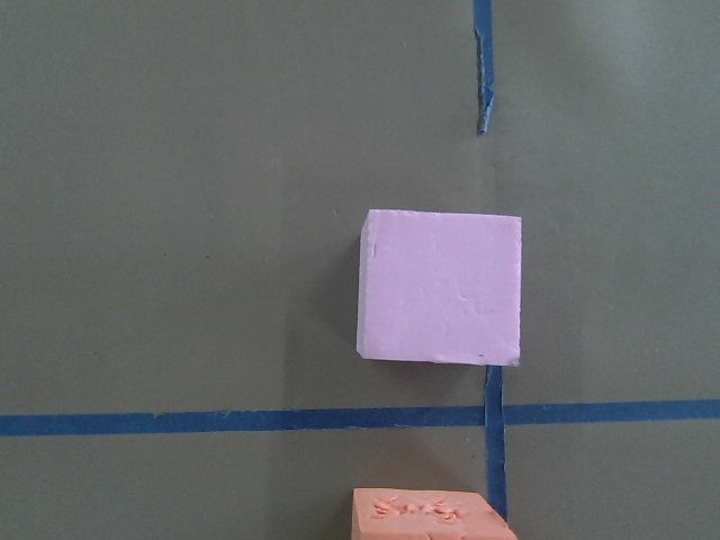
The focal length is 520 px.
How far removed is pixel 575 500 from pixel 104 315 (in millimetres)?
246

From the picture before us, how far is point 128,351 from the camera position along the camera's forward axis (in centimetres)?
25.0

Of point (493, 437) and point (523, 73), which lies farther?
point (523, 73)

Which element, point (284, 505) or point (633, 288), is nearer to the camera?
point (284, 505)

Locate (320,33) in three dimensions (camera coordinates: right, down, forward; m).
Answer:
(-0.021, -0.125, 0.273)

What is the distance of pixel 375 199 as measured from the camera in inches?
10.47

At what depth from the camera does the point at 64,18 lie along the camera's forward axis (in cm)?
26.5

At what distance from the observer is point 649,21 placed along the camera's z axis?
286mm

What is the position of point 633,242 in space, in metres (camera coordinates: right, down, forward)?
(0.142, -0.016, 0.272)

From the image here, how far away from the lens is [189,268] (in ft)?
0.841

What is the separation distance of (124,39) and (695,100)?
30.4cm

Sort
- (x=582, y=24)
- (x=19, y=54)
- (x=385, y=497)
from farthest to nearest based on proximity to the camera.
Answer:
(x=582, y=24) > (x=19, y=54) > (x=385, y=497)

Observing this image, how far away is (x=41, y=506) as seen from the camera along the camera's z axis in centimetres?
24.0

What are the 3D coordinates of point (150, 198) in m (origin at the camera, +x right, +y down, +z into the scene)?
(-0.104, -0.037, 0.258)

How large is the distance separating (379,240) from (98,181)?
0.150m

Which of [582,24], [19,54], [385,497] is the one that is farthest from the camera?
[582,24]

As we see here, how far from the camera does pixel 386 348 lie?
0.659 feet

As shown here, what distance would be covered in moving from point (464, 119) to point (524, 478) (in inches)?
7.23

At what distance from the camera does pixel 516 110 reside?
0.276 meters

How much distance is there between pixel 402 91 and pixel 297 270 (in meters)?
0.108

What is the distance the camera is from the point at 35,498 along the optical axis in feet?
0.788

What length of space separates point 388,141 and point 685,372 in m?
0.193
